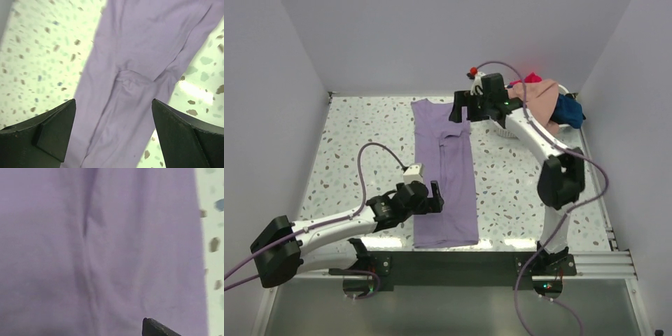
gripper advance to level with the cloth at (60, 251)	3.1 in
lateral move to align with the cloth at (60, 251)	0.2 in to the left
